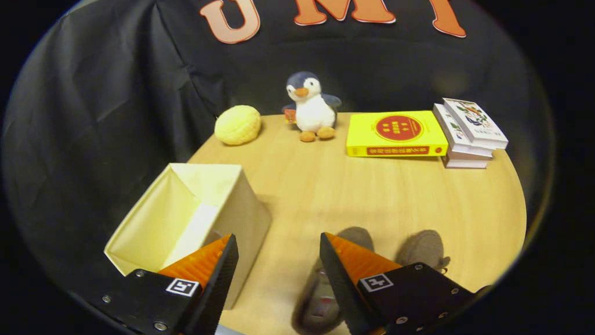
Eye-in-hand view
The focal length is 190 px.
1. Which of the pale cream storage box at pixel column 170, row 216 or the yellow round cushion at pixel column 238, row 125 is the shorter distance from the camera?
the pale cream storage box
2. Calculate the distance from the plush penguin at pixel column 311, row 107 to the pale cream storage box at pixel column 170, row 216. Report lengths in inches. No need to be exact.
The distance is about 19 inches.
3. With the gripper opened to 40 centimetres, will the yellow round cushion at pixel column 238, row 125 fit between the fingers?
yep
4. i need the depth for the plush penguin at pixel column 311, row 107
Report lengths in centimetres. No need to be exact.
Roughly 52 centimetres from the viewpoint.
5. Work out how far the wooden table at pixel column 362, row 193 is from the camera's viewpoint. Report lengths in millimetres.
It's 366 millimetres away.
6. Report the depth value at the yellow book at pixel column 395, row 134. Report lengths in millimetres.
Estimated at 402 millimetres.
